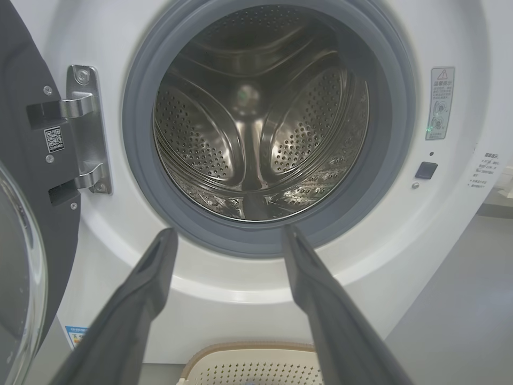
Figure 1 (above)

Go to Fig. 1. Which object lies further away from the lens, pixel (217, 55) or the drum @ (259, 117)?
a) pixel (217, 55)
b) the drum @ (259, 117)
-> b
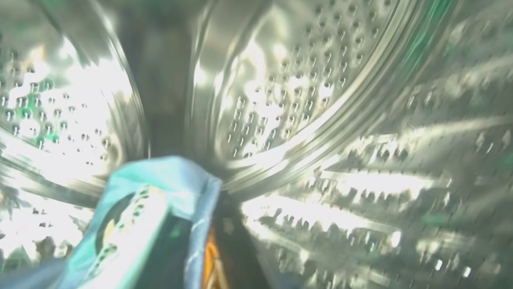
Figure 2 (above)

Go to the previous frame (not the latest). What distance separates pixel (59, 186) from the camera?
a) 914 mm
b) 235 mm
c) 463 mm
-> b
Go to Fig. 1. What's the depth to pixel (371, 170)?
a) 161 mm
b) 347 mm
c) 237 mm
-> b
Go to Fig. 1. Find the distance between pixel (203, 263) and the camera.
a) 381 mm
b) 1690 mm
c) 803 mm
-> a
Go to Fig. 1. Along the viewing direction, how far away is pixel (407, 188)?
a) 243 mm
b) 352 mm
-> b
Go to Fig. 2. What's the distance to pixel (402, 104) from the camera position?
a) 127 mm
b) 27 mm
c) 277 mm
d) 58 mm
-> c
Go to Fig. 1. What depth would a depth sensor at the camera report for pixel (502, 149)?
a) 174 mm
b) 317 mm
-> b
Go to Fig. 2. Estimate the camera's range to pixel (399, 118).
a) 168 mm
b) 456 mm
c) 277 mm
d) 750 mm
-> c
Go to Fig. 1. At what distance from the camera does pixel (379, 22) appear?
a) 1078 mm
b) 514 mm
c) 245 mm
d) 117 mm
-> c
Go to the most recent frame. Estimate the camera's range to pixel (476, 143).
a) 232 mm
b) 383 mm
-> a
